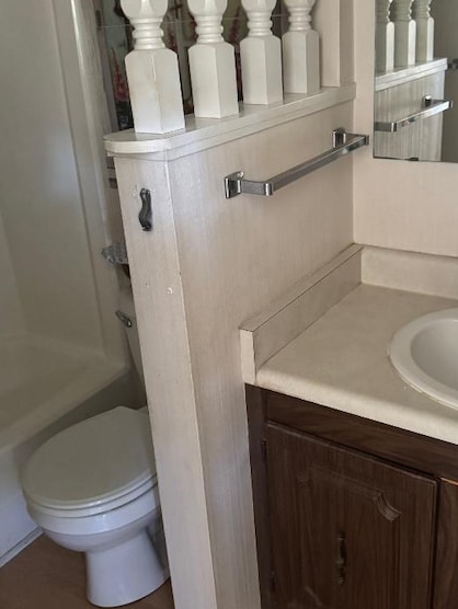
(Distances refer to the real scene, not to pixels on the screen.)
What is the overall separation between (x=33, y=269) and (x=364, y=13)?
1.55 metres

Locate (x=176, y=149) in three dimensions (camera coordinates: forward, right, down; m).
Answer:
(1.02, -0.08, -0.24)

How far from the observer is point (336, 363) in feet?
4.27

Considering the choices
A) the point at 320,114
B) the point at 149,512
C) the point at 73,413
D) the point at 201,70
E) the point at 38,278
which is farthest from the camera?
the point at 38,278

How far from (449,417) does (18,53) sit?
174 centimetres

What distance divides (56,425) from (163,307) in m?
1.03

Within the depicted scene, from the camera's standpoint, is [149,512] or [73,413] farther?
[73,413]

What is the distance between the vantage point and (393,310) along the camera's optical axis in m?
1.49

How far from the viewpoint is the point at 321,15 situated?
139 cm

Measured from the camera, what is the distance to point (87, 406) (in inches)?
83.5

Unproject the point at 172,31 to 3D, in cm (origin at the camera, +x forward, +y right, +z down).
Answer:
(172, -15, -71)

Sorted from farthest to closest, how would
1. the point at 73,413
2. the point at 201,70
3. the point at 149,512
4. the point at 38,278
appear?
the point at 38,278
the point at 73,413
the point at 149,512
the point at 201,70

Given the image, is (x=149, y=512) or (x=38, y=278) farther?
(x=38, y=278)

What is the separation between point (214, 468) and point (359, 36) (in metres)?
0.96

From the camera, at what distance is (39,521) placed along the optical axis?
5.38ft

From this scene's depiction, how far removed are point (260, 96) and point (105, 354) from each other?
1371mm

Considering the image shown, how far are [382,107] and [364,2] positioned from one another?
0.23m

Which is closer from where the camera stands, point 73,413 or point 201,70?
point 201,70

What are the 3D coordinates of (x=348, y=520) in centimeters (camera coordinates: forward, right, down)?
(132, 23, 42)

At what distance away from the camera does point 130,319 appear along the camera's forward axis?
6.59 feet

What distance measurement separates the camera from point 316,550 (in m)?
1.40

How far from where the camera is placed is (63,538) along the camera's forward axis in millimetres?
1631

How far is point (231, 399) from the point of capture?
1310 millimetres
